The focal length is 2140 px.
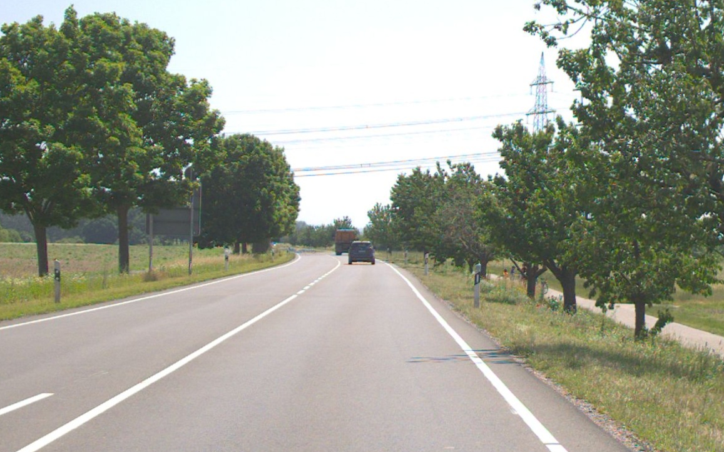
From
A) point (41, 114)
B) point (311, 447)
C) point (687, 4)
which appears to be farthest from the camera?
point (41, 114)

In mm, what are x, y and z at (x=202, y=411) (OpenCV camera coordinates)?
(-1409, 1635, 18968)

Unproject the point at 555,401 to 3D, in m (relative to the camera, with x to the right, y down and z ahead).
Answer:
(1.83, 1.65, 20.19)

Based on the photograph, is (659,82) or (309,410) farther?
(659,82)

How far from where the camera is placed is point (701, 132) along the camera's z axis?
2937 cm

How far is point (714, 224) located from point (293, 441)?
12.9 metres

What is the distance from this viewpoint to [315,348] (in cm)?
2982

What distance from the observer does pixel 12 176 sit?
65.3 meters

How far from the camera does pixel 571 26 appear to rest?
2968 cm

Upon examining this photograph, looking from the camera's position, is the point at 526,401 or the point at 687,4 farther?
the point at 687,4

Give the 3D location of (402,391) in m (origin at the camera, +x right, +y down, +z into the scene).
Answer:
(0.40, 1.66, 21.59)

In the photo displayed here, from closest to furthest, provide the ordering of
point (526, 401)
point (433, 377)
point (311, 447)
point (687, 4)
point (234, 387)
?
1. point (311, 447)
2. point (526, 401)
3. point (234, 387)
4. point (433, 377)
5. point (687, 4)

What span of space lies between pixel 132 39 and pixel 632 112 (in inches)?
1523

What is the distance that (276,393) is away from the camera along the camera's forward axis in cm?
2099

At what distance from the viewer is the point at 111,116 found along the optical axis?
66.3 m

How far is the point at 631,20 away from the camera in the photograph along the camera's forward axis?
103 ft

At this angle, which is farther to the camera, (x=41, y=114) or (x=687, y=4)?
(x=41, y=114)

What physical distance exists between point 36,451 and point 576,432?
4.43 metres

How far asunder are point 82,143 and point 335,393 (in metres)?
45.1

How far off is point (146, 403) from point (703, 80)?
9689 millimetres

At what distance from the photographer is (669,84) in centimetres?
3049

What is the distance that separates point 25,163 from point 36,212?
376cm

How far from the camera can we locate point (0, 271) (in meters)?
49.4
